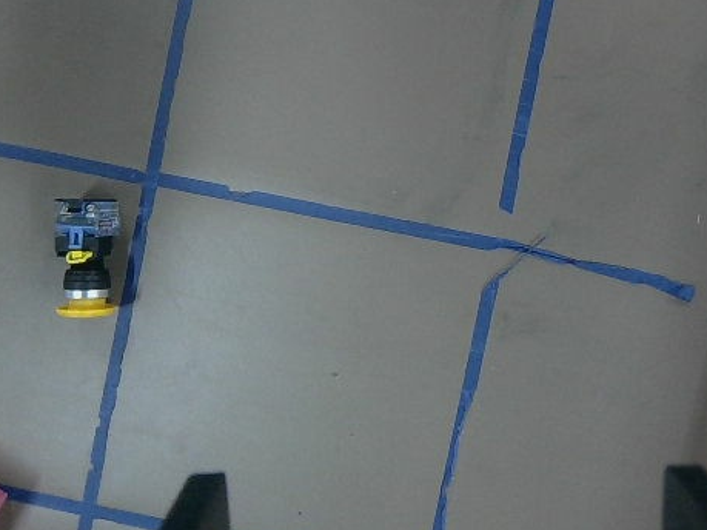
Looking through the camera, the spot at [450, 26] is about four hundred seventy-four millimetres away.
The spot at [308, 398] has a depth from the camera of five hundred millimetres.
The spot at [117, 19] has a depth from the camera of four hundred ninety-three millimetres.
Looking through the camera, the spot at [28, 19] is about four hundred ninety-eight millimetres away.
